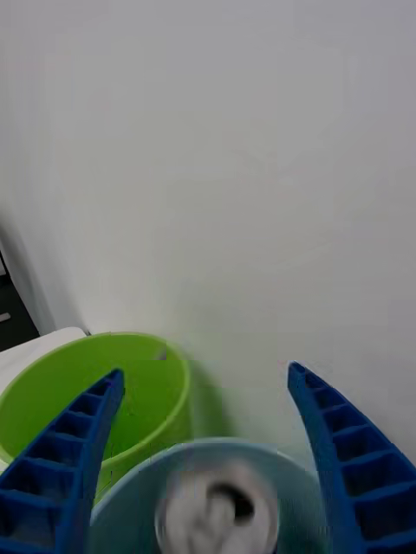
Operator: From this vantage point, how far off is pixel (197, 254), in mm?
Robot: Approximately 273 millimeters
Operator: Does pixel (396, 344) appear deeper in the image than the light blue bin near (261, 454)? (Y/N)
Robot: N
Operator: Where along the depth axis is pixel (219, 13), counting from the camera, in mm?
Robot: Approximately 177 millimeters
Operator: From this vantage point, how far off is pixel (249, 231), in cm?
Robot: Approximately 21.4 centimeters
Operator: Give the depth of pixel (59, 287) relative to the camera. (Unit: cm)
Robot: Approximately 90.3 centimeters
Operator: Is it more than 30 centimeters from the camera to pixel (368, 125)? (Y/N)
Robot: N
